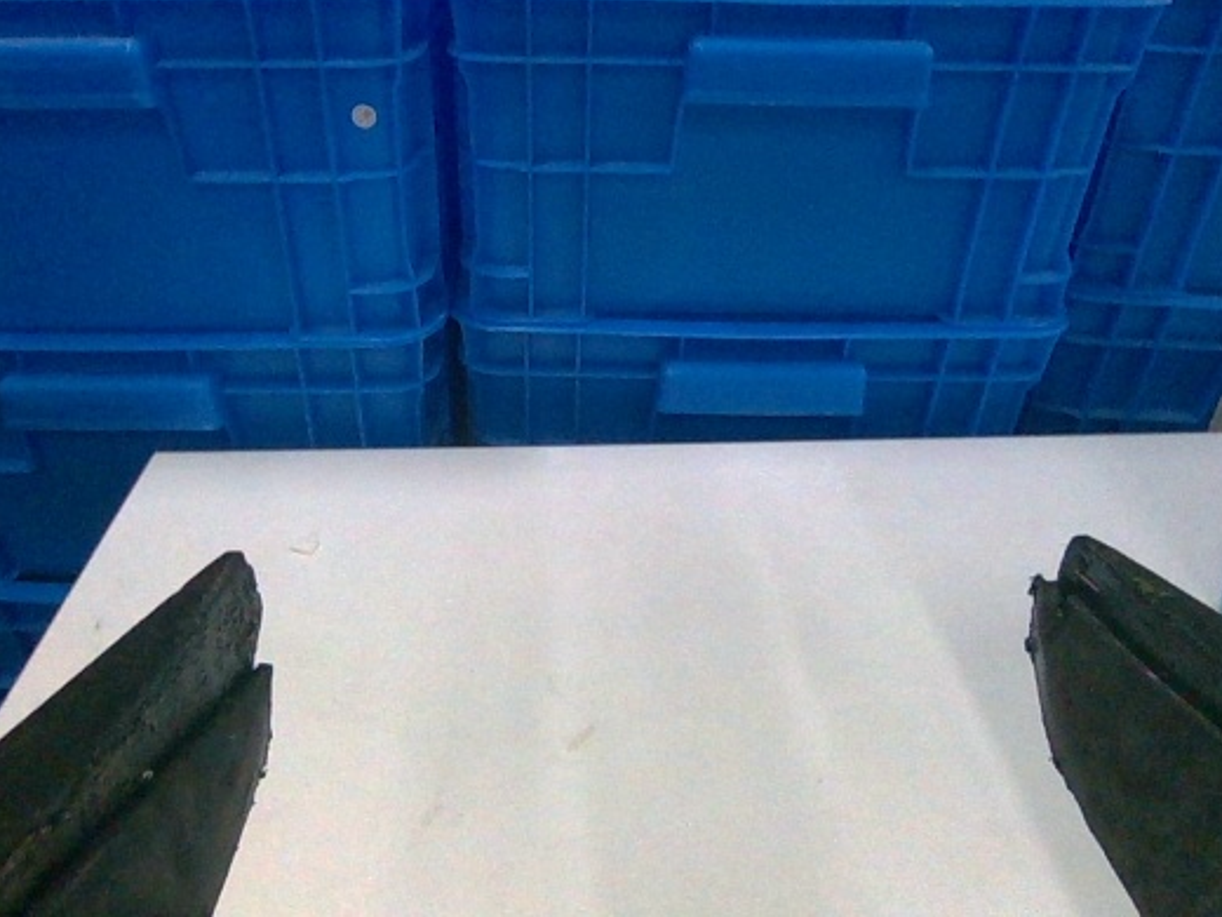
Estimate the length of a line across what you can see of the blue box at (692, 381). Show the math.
Physical size ≈ 30.1 cm
Opposite edges: (468, 380), (1032, 385)
Size in the image = sqrt((1032 - 468)^2 + (385 - 380)^2) = 564 px
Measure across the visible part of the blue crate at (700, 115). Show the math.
Physical size ≈ 29.9 cm
Opposite edges: (462, 113), (1109, 120)
Size in the image = sqrt((1109 - 462)^2 + (120 - 113)^2) = 647 px
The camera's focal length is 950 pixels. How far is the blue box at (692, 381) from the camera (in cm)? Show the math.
Depth = focal length * physical size / size in the image = 950 * 30.1 / 564 = 50.7 cm
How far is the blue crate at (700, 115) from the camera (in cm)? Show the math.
Depth = focal length * physical size / size in the image = 950 * 29.9 / 647 = 43.9 cm
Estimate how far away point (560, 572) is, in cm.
40.4
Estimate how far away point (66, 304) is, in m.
0.445
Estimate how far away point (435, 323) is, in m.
0.465
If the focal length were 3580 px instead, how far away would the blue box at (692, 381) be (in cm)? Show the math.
Depth = focal length * physical size / size in the image = 3580 * 30.1 / 564 = 191.1 cm
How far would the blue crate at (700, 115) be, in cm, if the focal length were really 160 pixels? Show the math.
Depth = focal length * physical size / size in the image = 160 * 29.9 / 647 = 7.4 cm
